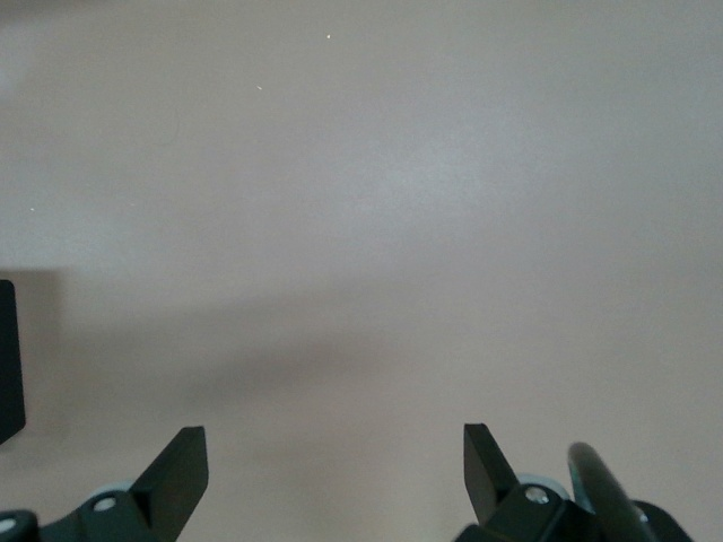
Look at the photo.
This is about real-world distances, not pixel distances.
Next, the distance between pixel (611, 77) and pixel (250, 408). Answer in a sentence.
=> distance from pixel (611, 77) to pixel (250, 408) is roughly 68.1 centimeters
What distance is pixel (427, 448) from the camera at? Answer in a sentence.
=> The estimated depth of pixel (427, 448) from the camera is 64.0 centimeters.
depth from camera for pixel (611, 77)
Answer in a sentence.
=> Seen from the camera, pixel (611, 77) lies at a depth of 58.1 centimeters.
